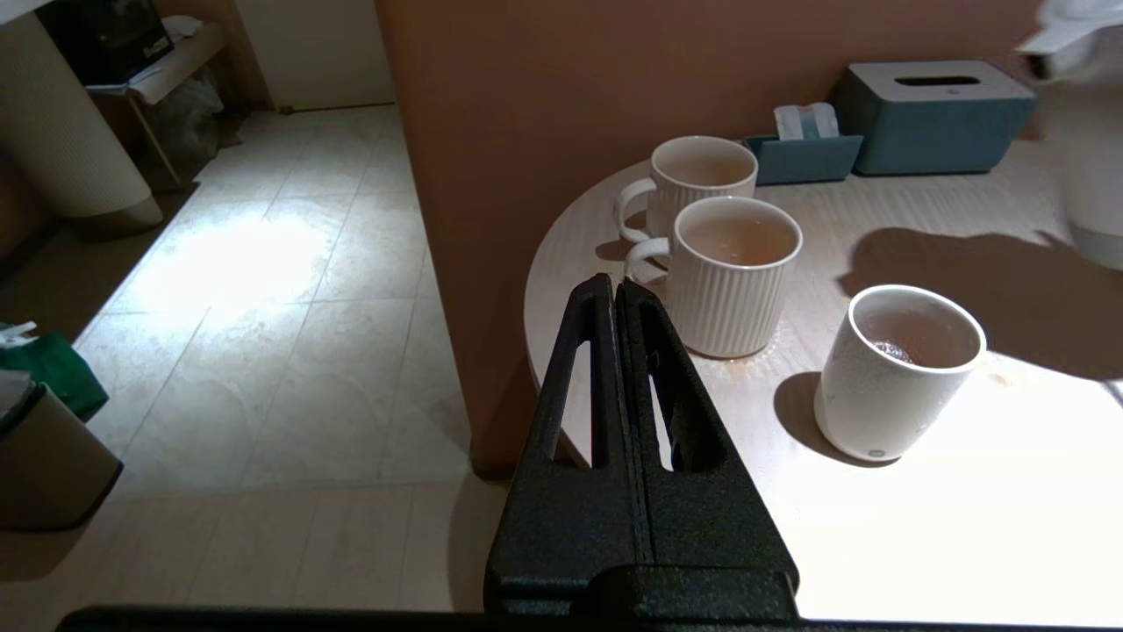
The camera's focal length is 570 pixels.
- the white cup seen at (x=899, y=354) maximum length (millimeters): 117
